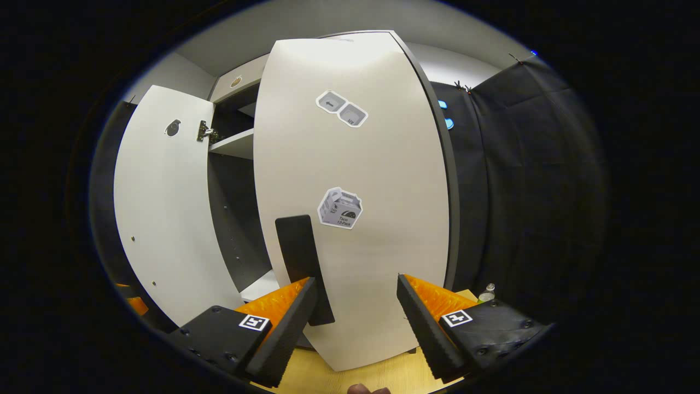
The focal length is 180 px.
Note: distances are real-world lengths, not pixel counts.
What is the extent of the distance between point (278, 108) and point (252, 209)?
1.340 feet

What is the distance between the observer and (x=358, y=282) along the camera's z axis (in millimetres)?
245

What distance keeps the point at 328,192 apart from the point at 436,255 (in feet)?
0.65

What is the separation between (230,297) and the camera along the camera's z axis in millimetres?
303

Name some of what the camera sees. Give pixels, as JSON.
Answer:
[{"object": "black handle", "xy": [303, 268]}]

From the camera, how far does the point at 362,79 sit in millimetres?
223

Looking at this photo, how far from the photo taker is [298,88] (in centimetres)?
22.1

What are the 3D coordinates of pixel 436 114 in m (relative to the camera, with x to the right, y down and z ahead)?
(0.138, -0.160, 0.227)

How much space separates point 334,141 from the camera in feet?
0.75

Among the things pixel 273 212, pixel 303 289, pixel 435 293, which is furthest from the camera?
pixel 273 212

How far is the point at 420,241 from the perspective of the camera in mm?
240

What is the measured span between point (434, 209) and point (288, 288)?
220 mm

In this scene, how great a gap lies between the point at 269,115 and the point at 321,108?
85 mm

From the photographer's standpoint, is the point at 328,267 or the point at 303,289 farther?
the point at 328,267

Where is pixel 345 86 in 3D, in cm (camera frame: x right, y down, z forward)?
(-0.9, -20.7, 22.3)

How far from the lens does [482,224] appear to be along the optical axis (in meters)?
0.85

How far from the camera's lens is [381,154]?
23.2 centimetres

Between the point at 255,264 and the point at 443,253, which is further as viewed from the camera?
the point at 255,264
